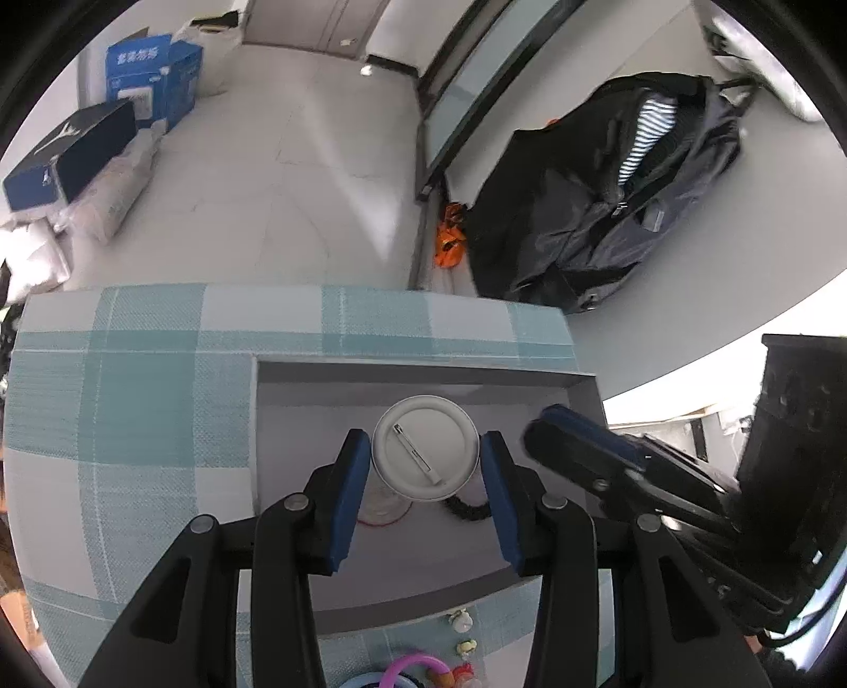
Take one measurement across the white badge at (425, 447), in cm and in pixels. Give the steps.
Real span ≈ 4.1 cm
Opposite edges: (425, 395), (425, 502)
Span in the image = 502 − 395 = 107 px
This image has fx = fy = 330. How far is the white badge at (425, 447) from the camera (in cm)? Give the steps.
Depth = focal length × real span ÷ span in the image = 330 × 4.1 ÷ 107 = 12.6 cm
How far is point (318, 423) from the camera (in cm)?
15.5
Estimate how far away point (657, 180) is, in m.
0.247
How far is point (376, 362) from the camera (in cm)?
11.8
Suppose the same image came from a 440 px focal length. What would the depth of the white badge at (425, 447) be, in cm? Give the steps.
Depth = focal length × real span ÷ span in the image = 440 × 4.1 ÷ 107 = 16.9 cm
